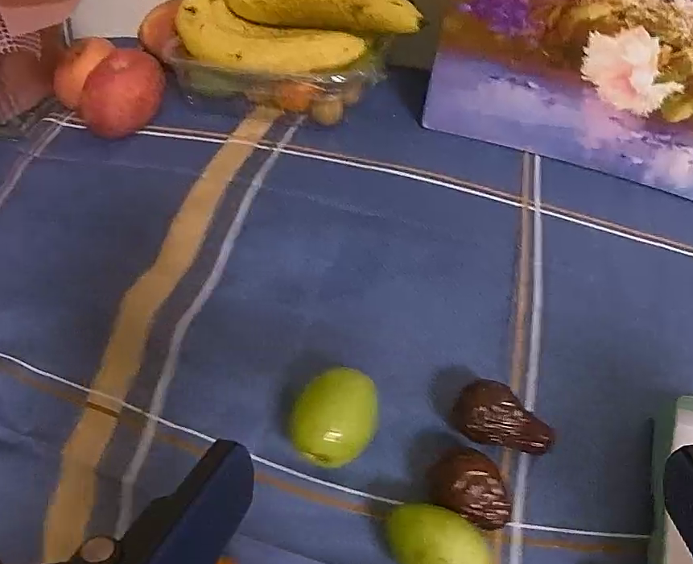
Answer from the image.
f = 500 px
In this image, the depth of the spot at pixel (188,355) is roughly 0.272 m.
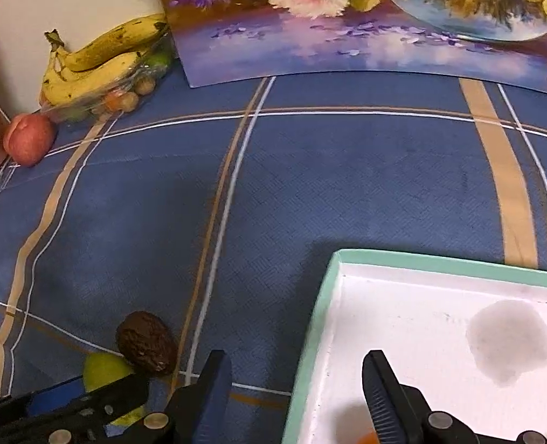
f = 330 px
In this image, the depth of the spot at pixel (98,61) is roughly 0.349 m.
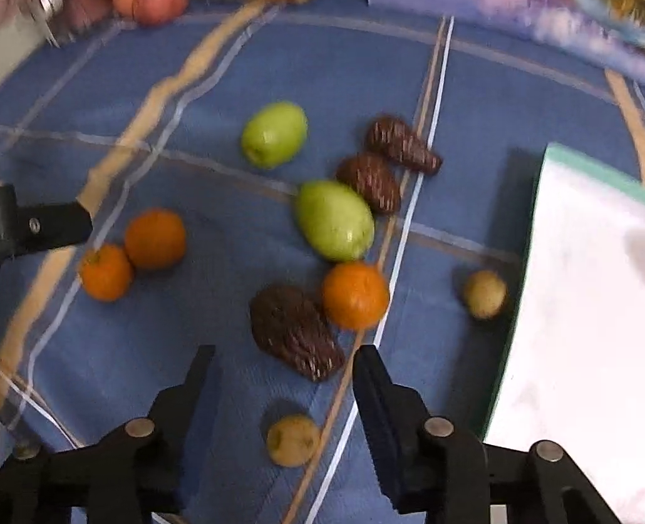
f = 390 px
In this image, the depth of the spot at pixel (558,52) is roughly 0.321 m.
